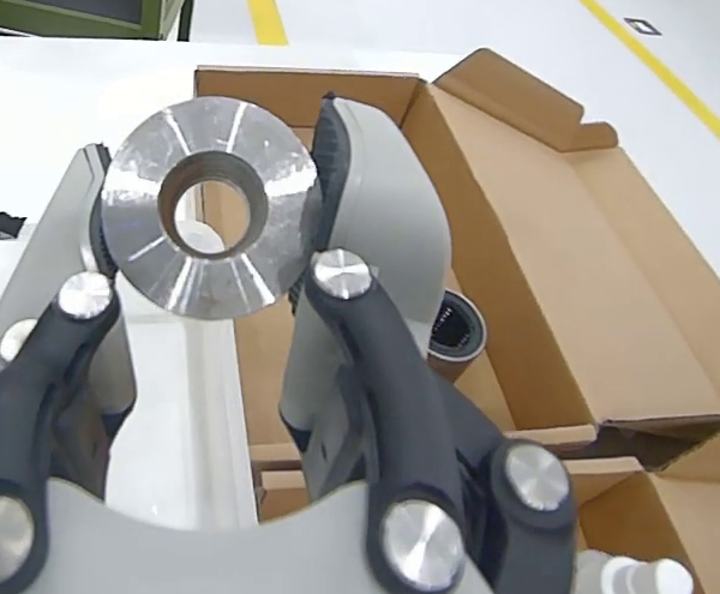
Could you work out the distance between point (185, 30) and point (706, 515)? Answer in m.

It's about 1.208 m.

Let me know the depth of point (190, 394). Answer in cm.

Roughly 38.1 cm.

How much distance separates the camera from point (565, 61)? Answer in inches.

The camera is 78.5 in from point (565, 61).

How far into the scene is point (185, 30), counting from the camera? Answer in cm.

The camera is 117.1 cm from point (185, 30).

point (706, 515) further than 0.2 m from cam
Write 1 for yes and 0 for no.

1

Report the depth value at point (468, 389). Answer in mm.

It's 440 mm away.

